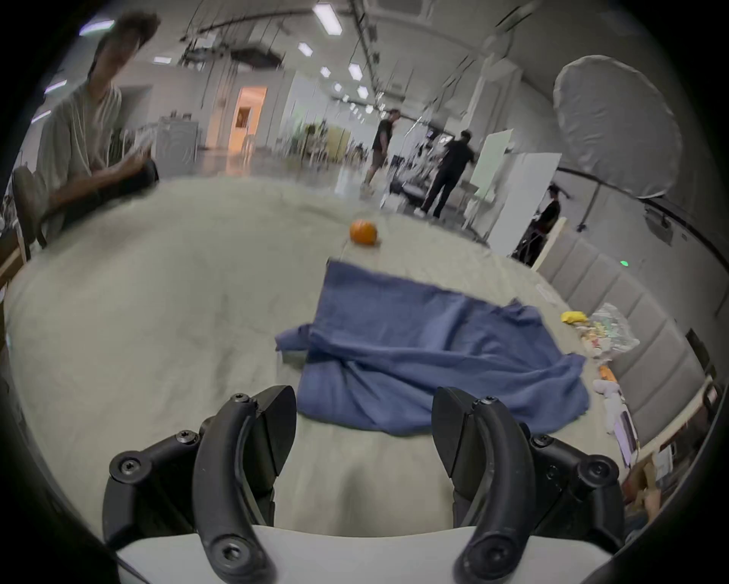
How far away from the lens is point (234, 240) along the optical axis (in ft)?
1.238

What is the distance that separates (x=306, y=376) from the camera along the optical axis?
20.9 centimetres

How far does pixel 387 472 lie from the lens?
153mm

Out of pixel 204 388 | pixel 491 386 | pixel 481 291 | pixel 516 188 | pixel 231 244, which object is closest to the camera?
pixel 204 388

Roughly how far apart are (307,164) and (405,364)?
590.6 cm

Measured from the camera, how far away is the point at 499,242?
2.776m

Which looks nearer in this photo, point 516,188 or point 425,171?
point 516,188

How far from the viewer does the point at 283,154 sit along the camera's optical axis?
5.364 metres

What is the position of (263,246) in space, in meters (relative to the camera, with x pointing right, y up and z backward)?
(-0.199, 0.092, -0.390)

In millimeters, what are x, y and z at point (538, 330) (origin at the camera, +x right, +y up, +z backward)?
(412, -88, -402)

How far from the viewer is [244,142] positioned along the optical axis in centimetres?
451.1

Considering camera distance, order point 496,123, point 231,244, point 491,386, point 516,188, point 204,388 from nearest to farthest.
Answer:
point 204,388
point 491,386
point 231,244
point 516,188
point 496,123

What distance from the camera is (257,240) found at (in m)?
0.401

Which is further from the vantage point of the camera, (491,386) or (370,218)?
(370,218)

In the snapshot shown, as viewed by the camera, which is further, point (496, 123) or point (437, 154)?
point (496, 123)

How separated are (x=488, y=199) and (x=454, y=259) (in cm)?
340.4

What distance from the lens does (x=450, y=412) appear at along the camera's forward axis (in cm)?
8.4

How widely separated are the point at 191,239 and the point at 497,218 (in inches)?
150.51

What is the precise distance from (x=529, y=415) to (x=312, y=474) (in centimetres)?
30.4

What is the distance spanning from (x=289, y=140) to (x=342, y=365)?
715.3cm

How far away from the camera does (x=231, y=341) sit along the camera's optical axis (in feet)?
0.696

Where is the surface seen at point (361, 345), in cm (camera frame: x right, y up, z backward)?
(-0.4, -6.2, -25.3)

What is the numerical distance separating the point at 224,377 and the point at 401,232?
0.647 meters
